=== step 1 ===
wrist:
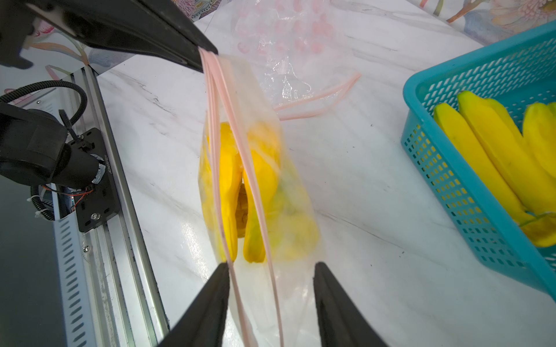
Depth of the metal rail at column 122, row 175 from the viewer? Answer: 37.1cm
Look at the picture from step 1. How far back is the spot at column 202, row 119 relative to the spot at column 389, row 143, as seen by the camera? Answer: 6.9cm
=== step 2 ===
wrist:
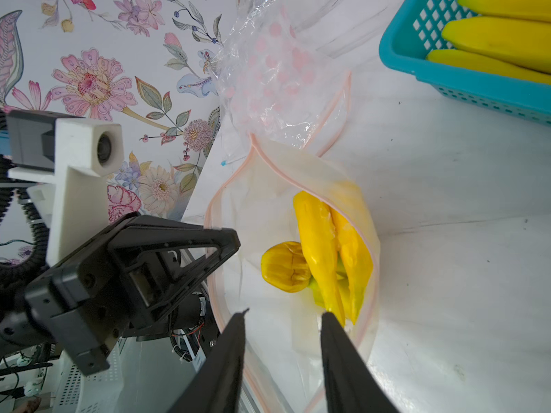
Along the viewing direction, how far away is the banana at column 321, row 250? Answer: 19.9cm
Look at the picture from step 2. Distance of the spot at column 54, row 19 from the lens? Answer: 46.3cm
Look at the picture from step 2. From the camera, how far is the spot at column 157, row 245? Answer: 16.0cm
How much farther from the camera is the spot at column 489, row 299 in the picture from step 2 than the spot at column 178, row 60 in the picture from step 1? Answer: 11.4cm
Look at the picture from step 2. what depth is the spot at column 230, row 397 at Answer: 8.0cm
